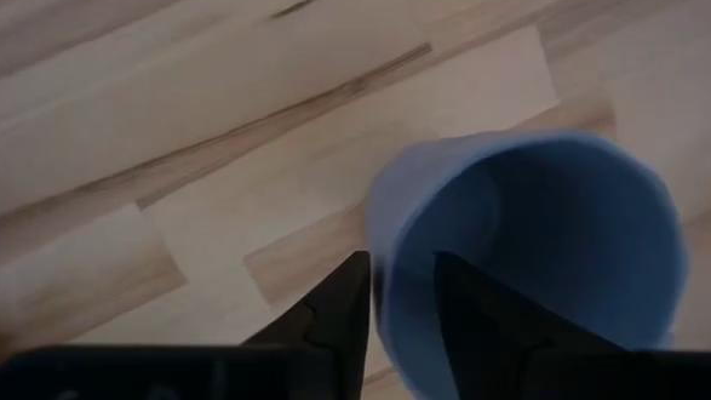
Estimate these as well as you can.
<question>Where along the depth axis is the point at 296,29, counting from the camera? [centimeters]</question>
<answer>Roughly 17.4 cm</answer>
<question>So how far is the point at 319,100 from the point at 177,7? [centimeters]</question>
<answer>Roughly 7.0 cm</answer>
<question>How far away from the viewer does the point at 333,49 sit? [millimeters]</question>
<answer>Roughly 177 mm</answer>
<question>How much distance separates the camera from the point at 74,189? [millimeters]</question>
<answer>Roughly 178 mm</answer>
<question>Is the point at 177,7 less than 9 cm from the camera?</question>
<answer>No</answer>
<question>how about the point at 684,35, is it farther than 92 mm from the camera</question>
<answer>Yes</answer>
